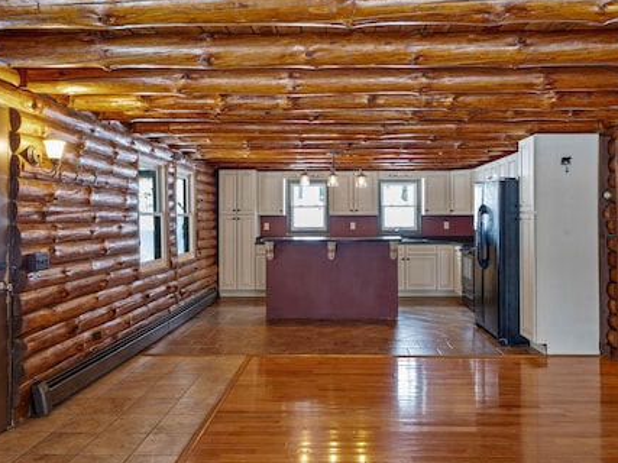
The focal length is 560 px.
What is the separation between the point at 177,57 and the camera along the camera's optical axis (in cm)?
352

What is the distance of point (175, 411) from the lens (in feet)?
14.4

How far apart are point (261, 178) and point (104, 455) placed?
23.7ft

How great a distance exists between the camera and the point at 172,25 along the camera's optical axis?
2.87 metres

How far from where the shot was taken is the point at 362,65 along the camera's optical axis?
3.53 m

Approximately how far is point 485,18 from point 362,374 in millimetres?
3547

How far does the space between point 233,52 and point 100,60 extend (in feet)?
2.78

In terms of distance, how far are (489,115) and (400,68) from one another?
150 centimetres

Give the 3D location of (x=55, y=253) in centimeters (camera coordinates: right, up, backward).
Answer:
(-205, -18, -460)

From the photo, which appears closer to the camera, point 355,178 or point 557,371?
point 557,371

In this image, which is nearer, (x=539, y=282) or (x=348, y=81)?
(x=348, y=81)

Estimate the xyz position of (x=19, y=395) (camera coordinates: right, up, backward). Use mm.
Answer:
(-2101, -1193, -4159)

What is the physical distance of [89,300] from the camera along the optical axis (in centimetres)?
518

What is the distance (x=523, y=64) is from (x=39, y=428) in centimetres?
415

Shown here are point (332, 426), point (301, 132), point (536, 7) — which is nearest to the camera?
point (536, 7)

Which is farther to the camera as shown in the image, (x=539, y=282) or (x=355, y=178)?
(x=355, y=178)

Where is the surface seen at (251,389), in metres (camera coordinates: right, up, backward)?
(-0.50, -1.38, -4.89)

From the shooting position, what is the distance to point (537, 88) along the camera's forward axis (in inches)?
162

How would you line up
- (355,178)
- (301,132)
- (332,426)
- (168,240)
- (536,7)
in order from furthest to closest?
(355,178) > (168,240) > (301,132) > (332,426) > (536,7)

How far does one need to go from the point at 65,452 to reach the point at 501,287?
4.90 metres

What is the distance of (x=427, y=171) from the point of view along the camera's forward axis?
409 inches

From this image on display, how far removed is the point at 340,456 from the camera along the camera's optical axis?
11.6 feet

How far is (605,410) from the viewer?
4282 millimetres
